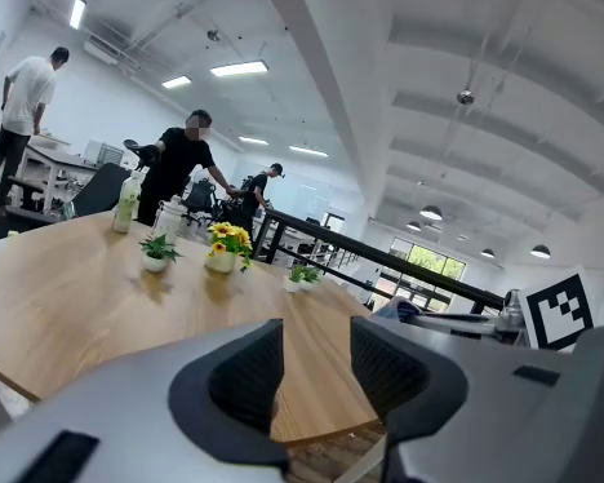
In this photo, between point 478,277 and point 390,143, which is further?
point 478,277

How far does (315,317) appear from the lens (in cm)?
60.9

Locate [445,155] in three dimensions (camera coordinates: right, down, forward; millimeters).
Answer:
(3115, -1835, 3353)

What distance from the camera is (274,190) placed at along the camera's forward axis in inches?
228.32

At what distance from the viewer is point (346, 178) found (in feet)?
17.975

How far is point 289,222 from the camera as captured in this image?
134.1cm

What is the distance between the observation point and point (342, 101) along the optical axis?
4.820ft

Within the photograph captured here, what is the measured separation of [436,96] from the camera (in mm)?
2161

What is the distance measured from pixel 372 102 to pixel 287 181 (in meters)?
3.917

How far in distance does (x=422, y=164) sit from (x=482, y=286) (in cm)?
455.5

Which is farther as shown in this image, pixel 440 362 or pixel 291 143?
pixel 291 143

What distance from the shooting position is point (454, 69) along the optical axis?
1533 mm

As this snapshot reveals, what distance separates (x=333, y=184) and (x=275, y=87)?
120.08 inches

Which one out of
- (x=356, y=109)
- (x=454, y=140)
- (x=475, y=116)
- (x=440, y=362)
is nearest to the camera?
(x=440, y=362)

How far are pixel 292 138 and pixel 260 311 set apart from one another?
5721mm

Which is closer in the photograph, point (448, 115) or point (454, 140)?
point (448, 115)

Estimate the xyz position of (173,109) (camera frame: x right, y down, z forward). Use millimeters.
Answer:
(-3450, -3388, 3998)

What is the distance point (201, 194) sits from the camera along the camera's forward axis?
3.991 metres

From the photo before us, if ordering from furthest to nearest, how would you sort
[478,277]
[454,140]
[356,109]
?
[478,277]
[454,140]
[356,109]

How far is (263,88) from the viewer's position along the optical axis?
11.010 feet

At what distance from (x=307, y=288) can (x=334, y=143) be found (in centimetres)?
484.1

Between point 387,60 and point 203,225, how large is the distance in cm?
469.2

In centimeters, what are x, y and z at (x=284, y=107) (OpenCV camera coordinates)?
(-43.7, -302.1, 385.0)
